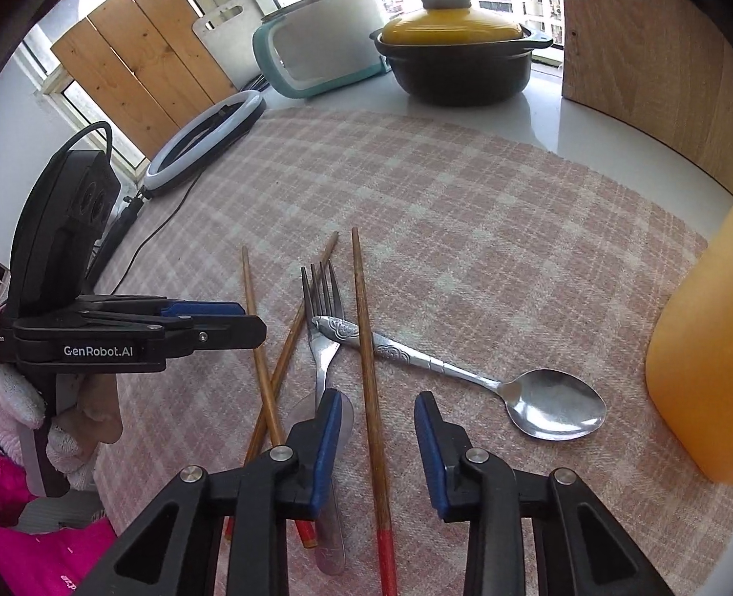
Operator: Given point column 333, row 215 and the red-tipped chopstick near column 369, row 365, return the one farther from the camera.
Robot: Point column 333, row 215.
Operator: Checking: how far is point column 200, row 209 from my camera right now? No need to be exact.
Robot: About 30 centimeters.
Operator: ok so point column 378, row 552 and point column 462, row 175, which one is further away from the camera in this shot
Robot: Point column 462, row 175.
Operator: I need to know: is the fork near column 323, row 355 over 40 centimeters from the camera? Write 1 for yes and 0 for no.
Robot: 0
Operator: Given 10 centimeters, is point column 354, row 238 nearer the camera than that? Write 1 for yes and 0 for no.
Robot: 0
Operator: closer one? point column 458, row 121 / point column 341, row 320
Robot: Point column 341, row 320.
